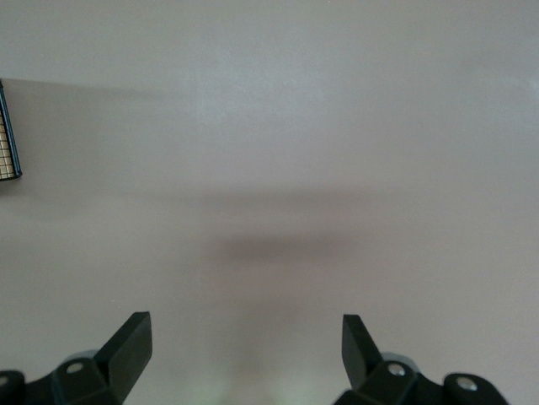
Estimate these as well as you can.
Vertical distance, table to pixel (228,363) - 0 mm
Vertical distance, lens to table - 542 mm
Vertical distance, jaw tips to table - 394 mm
